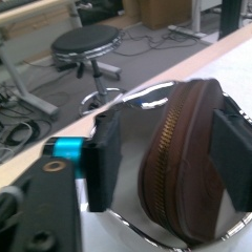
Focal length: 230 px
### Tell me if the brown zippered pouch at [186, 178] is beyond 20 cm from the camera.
no

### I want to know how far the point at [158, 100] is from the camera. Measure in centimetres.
Roughly 17.0 cm.

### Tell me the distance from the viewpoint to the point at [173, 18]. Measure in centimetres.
The point at [173, 18] sits about 252.6 cm away.

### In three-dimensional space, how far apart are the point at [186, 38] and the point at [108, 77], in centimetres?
Roughly 96.9 cm.

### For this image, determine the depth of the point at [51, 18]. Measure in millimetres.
Around 1632 mm.

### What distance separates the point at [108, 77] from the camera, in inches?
About 73.9 in from the camera.

